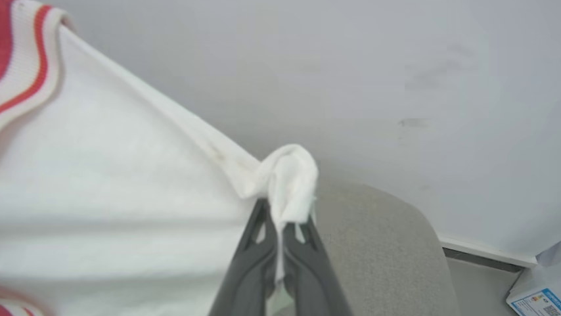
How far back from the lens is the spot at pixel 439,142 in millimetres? 597
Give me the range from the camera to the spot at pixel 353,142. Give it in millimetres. 624
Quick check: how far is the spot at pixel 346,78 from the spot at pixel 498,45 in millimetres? 220
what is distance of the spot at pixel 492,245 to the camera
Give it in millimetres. 790
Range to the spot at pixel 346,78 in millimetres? 536
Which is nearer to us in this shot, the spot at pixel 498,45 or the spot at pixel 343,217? spot at pixel 343,217
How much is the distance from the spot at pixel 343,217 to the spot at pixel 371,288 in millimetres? 94
